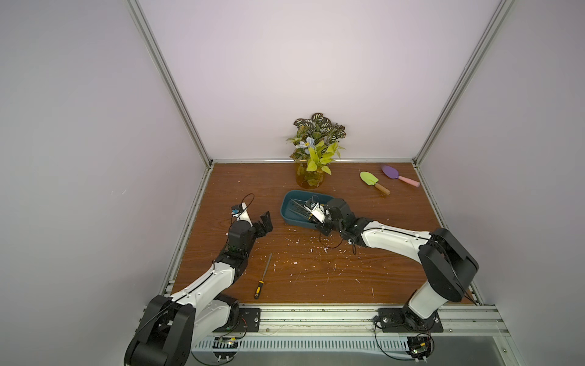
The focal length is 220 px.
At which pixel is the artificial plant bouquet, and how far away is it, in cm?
(316, 143), 98.7 cm
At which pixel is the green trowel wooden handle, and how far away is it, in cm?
(369, 178), 116.1 cm
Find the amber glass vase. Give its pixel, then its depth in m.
(309, 180), 1.122 m
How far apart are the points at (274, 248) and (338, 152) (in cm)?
51.2
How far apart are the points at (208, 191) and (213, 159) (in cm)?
24.9
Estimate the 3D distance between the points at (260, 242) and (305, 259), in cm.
20.4
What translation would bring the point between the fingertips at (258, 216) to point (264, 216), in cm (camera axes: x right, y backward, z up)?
4.0, 8.8, 1.4
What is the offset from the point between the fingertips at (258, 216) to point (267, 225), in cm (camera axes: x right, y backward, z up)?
4.7, 8.7, -1.8
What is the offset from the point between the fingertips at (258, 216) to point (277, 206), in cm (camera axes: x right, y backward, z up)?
6.7, -9.1, 2.7
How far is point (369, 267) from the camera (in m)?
0.867
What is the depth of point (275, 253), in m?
0.907
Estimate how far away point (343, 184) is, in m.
1.145
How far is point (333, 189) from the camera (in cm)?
111.7
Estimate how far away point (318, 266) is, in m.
0.878
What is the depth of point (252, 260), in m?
0.895
